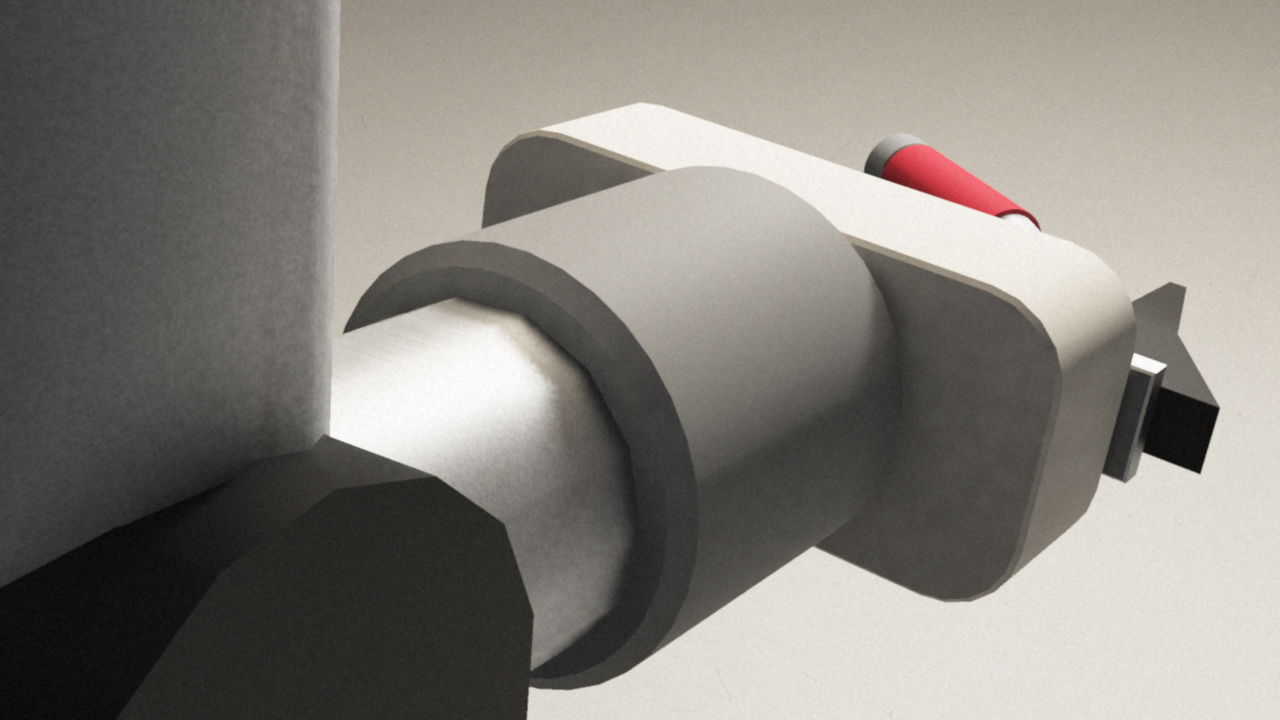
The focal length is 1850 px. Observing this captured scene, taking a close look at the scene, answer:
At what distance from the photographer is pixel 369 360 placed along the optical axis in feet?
0.75

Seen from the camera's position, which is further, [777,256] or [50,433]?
[777,256]

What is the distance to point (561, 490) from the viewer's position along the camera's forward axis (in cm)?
23.1

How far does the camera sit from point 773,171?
1.034 feet

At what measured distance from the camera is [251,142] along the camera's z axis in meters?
0.17

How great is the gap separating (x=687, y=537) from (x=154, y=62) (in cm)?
10.9

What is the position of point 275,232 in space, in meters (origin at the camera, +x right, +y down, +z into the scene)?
(-0.034, -0.012, 0.173)

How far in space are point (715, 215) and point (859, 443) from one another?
0.04 meters

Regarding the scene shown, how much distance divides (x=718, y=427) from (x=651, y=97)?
3.801 feet

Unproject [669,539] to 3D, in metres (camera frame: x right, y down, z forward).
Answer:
(0.004, 0.024, 0.243)

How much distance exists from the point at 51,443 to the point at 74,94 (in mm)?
32

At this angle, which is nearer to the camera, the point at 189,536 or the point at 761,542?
the point at 189,536

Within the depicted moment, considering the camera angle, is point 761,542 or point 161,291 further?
point 761,542

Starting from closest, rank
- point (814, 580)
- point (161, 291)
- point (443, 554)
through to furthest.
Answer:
point (161, 291) < point (443, 554) < point (814, 580)

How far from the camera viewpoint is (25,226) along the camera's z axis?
159mm

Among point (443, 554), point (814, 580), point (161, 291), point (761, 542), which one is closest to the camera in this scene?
point (161, 291)

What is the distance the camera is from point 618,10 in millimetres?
1554

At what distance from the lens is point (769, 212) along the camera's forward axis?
281mm

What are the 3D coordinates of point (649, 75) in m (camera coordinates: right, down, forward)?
(0.007, -0.219, 1.425)

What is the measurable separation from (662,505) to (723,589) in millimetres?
24

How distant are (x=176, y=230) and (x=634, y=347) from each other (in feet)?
0.29

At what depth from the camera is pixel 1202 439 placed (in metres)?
0.31

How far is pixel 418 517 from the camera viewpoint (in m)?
0.19
